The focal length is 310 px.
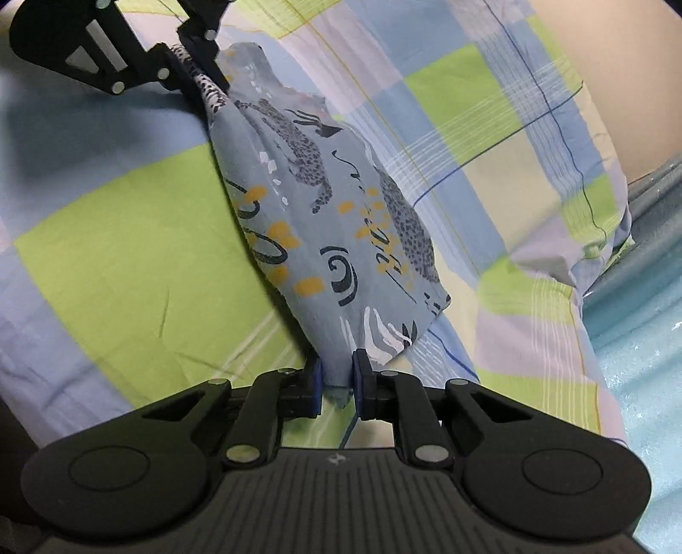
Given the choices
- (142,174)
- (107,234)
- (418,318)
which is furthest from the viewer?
(418,318)

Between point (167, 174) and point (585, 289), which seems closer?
point (167, 174)

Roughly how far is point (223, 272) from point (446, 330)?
0.24 meters

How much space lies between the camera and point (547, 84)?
1.239 feet

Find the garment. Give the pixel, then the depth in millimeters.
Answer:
[333,205], 192 millimeters

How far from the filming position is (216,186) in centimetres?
15.7

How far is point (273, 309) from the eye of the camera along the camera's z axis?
6.08 inches

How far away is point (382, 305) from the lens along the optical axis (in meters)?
0.20

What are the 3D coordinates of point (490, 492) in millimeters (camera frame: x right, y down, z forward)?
(27, 36, 42)

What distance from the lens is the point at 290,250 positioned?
149 mm

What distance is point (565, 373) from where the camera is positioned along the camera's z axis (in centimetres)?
32.1

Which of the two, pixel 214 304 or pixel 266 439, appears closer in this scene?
pixel 266 439

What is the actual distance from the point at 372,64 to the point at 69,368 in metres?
0.51

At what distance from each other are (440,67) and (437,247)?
11.46 inches

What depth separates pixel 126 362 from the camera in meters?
0.09

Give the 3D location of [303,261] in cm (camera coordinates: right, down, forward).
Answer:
(-1.6, -1.2, 14.9)

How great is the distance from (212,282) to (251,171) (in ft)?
0.20

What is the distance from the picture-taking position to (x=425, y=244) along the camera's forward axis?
0.28m

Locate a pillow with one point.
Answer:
[533,128]
